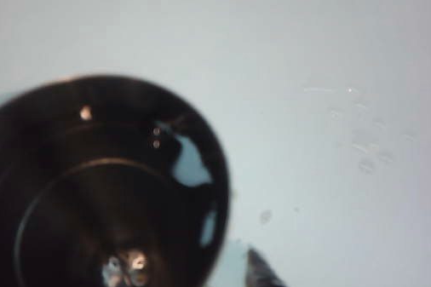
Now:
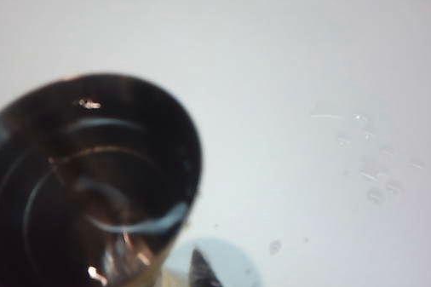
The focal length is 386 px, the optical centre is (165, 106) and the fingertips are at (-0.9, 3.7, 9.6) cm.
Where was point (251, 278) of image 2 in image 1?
[242, 247]
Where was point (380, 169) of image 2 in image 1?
[372, 141]
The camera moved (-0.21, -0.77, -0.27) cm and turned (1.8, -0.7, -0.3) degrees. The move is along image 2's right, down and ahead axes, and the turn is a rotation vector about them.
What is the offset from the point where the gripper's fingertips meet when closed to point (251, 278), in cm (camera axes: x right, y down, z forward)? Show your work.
Match in image 1: (242, 247)
Lens distortion: small
With the camera's turn undone = (242, 247) rotated by (-1.8, 0.7, 0.3) degrees = (247, 262)
Parallax in y = 262 - 278 = -16 px
Pixels from centre = 262 - 106 = 156 px
Depth = (focal length · move down - pixels from centre · move ahead) / parallax = (386 · (-0.77) - 156 · (-0.27)) / (-16) = (-297.22 - (-42.12)) / (-16) = -255.1 / (-16) = 15.9 cm
Right of the camera = (x - centre x) · depth / focal length = (251 - 165) · 15.9 / 386 = 3.5 cm
Down from the camera = (y - centre y) · depth / focal length = (278 - 106) · 15.9 / 386 = 7.1 cm
Offset = (right, down, depth) - fingertips = (3.5, 7.1, 15.9) - (-0.9, 3.7, 9.6) = (4.4, 3.4, 6.3) cm
Would the fingertips close on that exact spot? no
